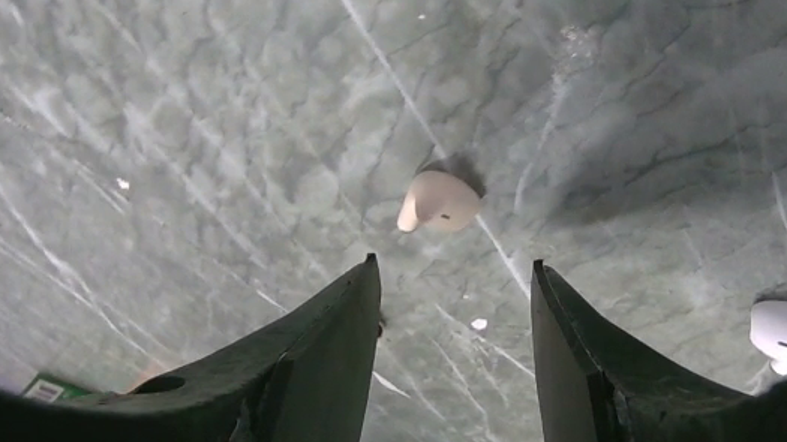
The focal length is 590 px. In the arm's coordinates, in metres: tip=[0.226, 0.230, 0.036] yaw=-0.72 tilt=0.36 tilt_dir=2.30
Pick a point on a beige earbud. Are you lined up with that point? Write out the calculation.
Beige earbud: pixel (442, 203)
Spot straight below the gripper: (484, 212)
Error right in the picture: about -0.010 m
Error up in the picture: about 0.005 m
Picture right, in the arm's axes = (cos(yaw), sin(yaw)) = (cos(-0.72), sin(-0.72)) = (0.752, -0.659)
Picture up, in the arm's axes = (-sin(yaw), cos(yaw)) = (0.659, 0.752)
Move = error right * picture right + error up * picture up = -0.010 * (0.752, -0.659) + 0.005 * (0.659, 0.752) = (-0.004, 0.010) m
Target = tip + move = (0.226, 0.230) + (-0.004, 0.010) = (0.222, 0.240) m
Length of the move = sqrt((-0.004)^2 + 0.010^2) = 0.011 m
Lined up (within 0.02 m)? 0.011 < 0.02, so yes
